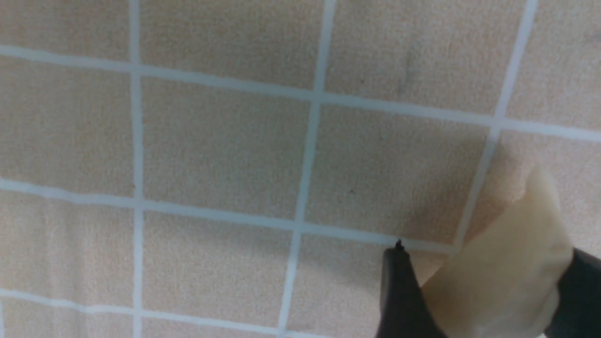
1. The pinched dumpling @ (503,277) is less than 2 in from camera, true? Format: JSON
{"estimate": false}
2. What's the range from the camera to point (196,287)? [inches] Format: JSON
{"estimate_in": 5.6}
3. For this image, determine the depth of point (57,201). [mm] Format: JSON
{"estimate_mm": 134}
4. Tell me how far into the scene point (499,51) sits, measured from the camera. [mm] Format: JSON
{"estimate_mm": 112}
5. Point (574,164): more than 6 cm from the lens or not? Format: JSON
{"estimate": true}
